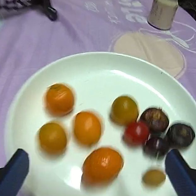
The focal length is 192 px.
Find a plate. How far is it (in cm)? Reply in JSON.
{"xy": [96, 69], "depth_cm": 29.9}
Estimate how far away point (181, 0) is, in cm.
103.1
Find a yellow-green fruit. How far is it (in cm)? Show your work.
Position in the image: (124, 110)
Edges: (121, 125), (128, 96)
Span in the image = sqrt((128 - 121)^2 + (125 - 96)^2) = 30 px
True span: about 3.9 cm
Depth = focal length * true span / span in the image = 192 * 3.9 / 30 = 25.0 cm
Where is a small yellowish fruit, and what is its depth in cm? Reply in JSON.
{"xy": [154, 178], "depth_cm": 19.0}
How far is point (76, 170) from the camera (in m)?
0.207
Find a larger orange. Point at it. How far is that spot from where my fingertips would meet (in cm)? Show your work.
Where the fingertips would meet: at (95, 148), depth: about 13.1 cm
Larger orange: at (103, 164), depth: about 16.2 cm
Forward = object depth - fingertip depth = 16.2 - 13.1 = 3.1 cm
Right of the fingertips: about 0.7 cm
Down from the fingertips: about 2.4 cm
Distance = sqrt(forward^2 + right^2 + down^2) = sqrt(3.1^2 + 0.7^2 + 2.4^2) = 4.0 cm
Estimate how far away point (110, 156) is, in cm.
16.7
